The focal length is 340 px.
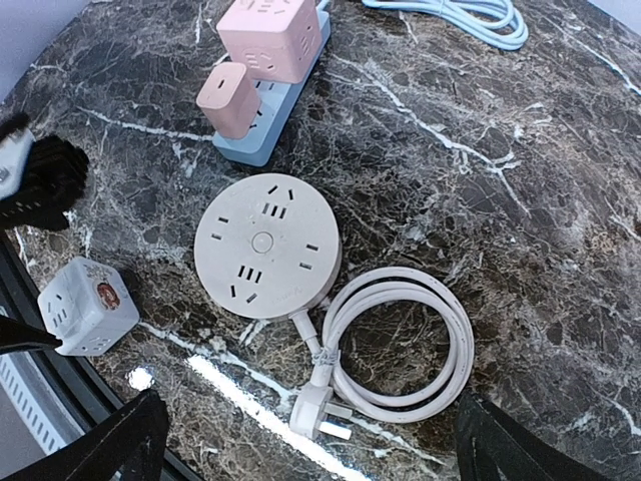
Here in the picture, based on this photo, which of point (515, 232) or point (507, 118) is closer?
point (515, 232)

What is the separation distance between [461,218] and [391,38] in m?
0.197

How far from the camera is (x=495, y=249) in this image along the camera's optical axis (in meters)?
0.229

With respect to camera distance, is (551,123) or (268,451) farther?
(551,123)

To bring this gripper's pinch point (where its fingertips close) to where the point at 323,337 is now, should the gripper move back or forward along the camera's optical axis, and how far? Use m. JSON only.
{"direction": "forward", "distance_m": 0.128}

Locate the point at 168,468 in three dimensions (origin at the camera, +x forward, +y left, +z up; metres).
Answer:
(0.215, 0.113, -0.179)

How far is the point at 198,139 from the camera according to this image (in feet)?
0.958

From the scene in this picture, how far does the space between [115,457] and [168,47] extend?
0.416m

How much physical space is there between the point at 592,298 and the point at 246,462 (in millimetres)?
292

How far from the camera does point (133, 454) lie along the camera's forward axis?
74 mm

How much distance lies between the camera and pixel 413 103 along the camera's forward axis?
10.69 inches

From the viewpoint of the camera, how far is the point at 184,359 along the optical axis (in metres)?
0.239

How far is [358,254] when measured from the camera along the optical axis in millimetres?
243

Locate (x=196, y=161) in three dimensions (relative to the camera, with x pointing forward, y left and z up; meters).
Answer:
(0.285, 0.101, 0.070)

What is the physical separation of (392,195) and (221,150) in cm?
13.8

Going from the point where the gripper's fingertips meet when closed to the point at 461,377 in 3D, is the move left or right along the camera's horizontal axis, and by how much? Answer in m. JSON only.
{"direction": "right", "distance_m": 0.097}

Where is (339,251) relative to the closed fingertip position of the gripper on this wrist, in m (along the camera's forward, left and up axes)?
(0.124, -0.017, 0.046)

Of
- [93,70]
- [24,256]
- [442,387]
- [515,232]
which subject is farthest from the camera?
[93,70]

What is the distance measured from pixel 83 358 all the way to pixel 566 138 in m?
0.479

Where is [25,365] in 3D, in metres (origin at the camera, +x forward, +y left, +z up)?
(0.252, 0.294, -0.127)

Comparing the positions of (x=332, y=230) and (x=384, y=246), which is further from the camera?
(x=384, y=246)

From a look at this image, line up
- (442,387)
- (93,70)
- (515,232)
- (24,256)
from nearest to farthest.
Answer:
(442,387) < (515,232) < (24,256) < (93,70)

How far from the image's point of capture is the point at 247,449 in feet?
0.702

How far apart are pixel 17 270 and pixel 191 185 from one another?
244 mm

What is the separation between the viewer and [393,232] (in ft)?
0.799

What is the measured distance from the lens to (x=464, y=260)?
23.1 centimetres

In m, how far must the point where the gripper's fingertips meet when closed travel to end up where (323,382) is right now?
0.112
